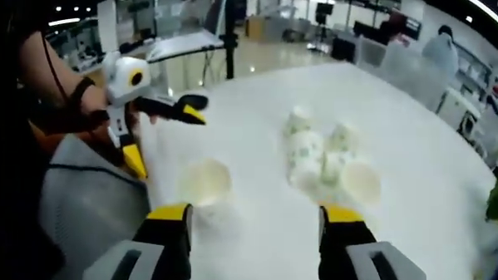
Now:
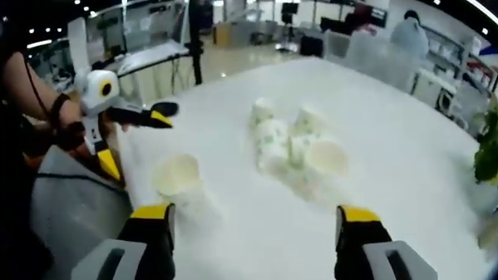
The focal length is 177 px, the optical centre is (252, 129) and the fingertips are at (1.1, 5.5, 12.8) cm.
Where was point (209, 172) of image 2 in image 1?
[239, 181]
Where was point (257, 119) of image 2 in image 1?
[293, 128]
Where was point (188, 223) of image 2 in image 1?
[210, 231]
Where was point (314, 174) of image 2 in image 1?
[346, 196]
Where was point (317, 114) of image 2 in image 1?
[354, 131]
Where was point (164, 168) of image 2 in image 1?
[193, 173]
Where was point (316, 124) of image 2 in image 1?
[352, 141]
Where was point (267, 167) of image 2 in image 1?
[298, 181]
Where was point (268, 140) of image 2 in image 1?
[303, 154]
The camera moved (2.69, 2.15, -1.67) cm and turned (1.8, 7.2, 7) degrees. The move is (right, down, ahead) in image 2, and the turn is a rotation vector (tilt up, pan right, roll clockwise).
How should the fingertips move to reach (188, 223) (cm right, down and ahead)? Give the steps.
Match in image 1: (210, 231)
Lens distortion: large, but it mostly cancels out here
With the camera's turn undone = (210, 231) rotated by (-1.8, -7.2, -7) degrees = (199, 248)
Shift in y = 248 − 223 = 25 px
Pixels from centre = 248 − 129 = 119 px
Depth = (focal length × move down − pixels from centre × move ahead) / shift = (177 × 2.15 − 119 × (-1.67)) / 25 = (380.55 − (-198.73)) / 25 = 579.28 / 25 = 23.2 cm
Right of the camera ≈ -10.0 cm
Down from the camera ≈ 14.7 cm
From the fingertips = (right, down, depth) − fingertips = (-10.0, 14.7, 23.2) − (1.1, 5.5, 12.8) = (-11.1, 9.2, 10.4) cm
If I closed now, would that point be between the fingertips? no
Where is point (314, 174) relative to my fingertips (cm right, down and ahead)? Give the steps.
Match in image 1: (346, 196)
Lens distortion: too large to triangulate
Depth by eye ≈ 23.0 cm
Right of the camera ≈ 8.5 cm
Down from the camera ≈ 6.4 cm
From the fingertips = (right, down, depth) − fingertips = (8.5, 6.4, 23.0) − (1.1, 5.5, 12.8) = (7.4, 0.9, 10.2) cm
If I closed now, would that point be between the fingertips? no
